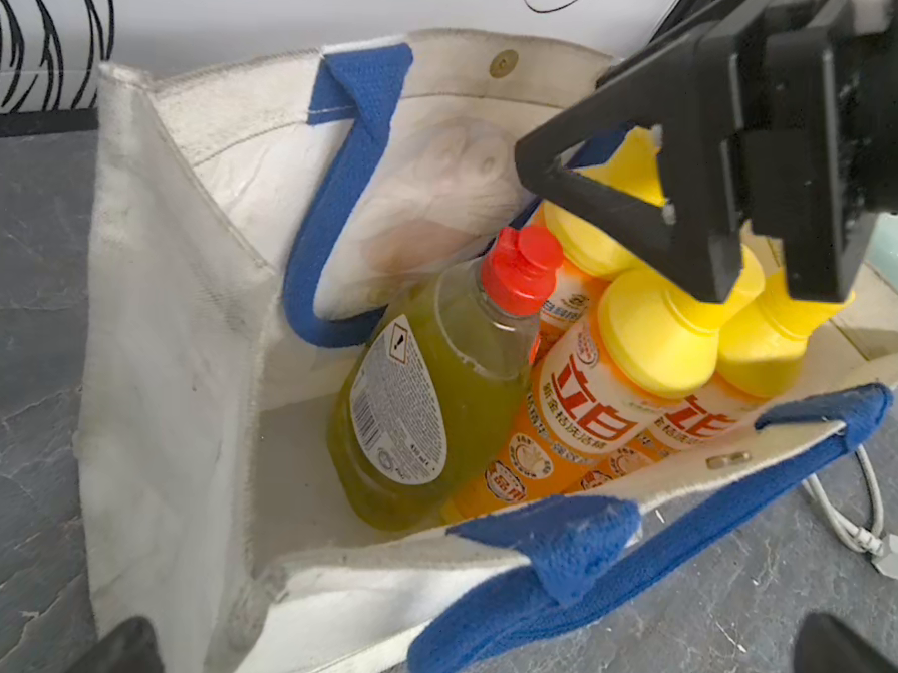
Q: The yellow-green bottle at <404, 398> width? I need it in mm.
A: 80mm
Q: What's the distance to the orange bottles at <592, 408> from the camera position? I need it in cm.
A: 28.8cm
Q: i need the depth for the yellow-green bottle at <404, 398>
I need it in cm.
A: 32.3cm
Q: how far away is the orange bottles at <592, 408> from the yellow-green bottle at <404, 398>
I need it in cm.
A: 9.1cm
